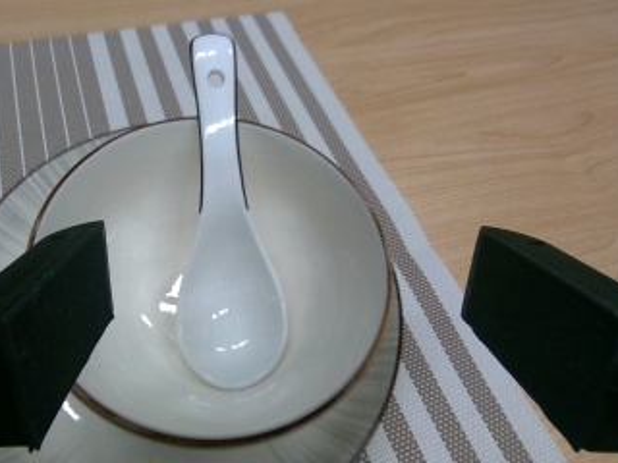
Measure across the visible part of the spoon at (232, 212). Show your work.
Actual size ≈ 13.7 cm
Opposite edges: (232, 43), (232, 388)
Size in the image = 388 - 43 = 345 px
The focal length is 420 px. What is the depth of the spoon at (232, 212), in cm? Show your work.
Depth = focal length * actual size / size in the image = 420 * 13.7 / 345 = 16.7 cm
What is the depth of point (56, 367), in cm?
7.4
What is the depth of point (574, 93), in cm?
31.8
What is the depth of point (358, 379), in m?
0.119
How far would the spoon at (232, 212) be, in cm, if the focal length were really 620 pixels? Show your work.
Depth = focal length * actual size / size in the image = 620 * 13.7 / 345 = 24.6 cm
